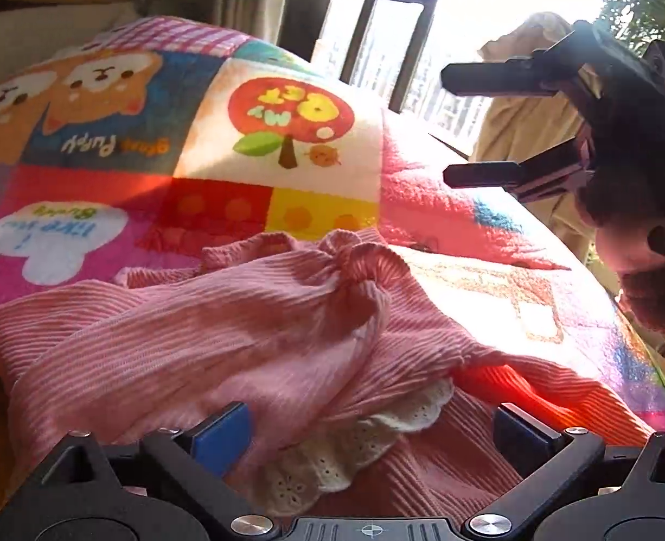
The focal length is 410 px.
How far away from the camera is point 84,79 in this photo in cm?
38.1

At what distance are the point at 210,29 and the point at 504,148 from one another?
0.72 meters

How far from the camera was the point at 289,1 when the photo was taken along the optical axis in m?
0.92

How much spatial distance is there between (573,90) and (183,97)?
0.38m

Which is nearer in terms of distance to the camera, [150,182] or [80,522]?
[80,522]

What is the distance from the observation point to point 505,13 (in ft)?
6.50

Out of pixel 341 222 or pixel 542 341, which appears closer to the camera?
pixel 542 341

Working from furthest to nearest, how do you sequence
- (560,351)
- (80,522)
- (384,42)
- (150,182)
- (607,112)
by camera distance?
1. (384,42)
2. (150,182)
3. (560,351)
4. (607,112)
5. (80,522)

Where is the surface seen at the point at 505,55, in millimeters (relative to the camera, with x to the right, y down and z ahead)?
(419, -557, 862)

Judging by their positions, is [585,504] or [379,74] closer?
[585,504]

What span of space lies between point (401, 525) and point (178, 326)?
5.53 inches

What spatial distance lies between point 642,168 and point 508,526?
0.576 ft

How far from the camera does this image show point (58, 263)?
0.25 meters

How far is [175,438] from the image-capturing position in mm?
97

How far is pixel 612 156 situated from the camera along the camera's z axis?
0.520 feet

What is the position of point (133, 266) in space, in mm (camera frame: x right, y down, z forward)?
(-145, -6, 271)

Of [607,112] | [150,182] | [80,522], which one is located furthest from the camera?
[150,182]

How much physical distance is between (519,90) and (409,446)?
0.17 m

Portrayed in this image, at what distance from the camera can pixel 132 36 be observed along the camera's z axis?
1.507ft

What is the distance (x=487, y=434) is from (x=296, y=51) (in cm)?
115.2

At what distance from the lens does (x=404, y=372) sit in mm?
196

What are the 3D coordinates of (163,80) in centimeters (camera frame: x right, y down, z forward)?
(-19.3, -21.6, 39.7)

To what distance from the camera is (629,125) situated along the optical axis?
0.469 ft
